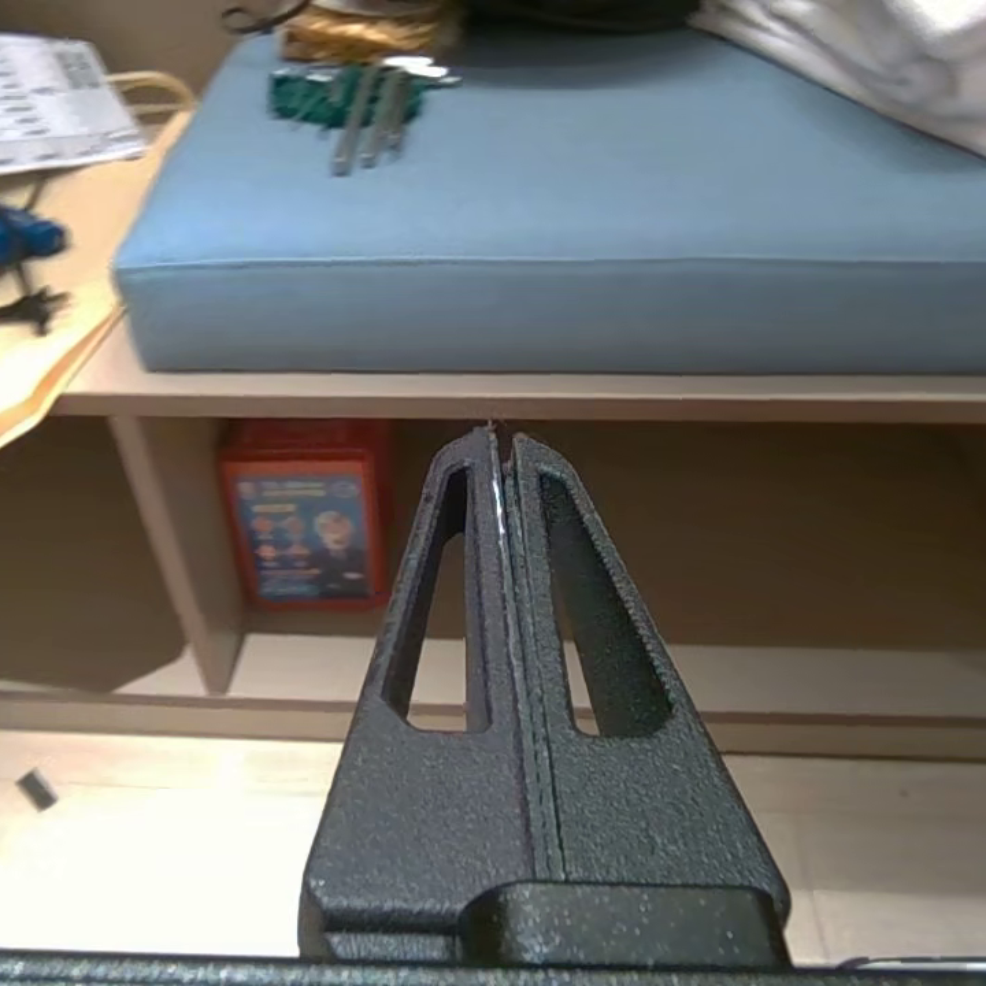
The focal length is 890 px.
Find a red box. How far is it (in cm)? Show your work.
Location: (300, 467)
Edges: (230, 514), (386, 514)
Size in pixels = 386 - 230 = 156 px
True size ≈ 14.0 cm
Depth = focal length · true size / size in pixels = 890 · 14.0 / 156 = 79.9 cm
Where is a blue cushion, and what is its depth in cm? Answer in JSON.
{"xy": [647, 214], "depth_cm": 53.5}
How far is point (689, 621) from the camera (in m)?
0.863
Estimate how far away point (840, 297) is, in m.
0.527
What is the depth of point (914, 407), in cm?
55.1
